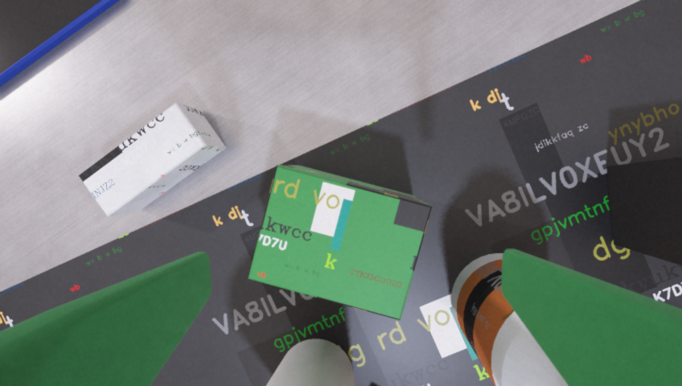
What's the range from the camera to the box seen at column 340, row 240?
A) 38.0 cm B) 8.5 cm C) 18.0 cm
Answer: C
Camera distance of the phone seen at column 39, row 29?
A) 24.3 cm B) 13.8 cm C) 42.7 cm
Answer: A
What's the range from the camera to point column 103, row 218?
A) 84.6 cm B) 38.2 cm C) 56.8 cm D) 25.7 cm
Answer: D
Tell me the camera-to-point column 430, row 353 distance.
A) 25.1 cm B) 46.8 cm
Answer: A
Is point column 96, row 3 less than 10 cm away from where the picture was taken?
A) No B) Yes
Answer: A
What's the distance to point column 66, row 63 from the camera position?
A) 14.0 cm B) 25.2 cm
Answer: B
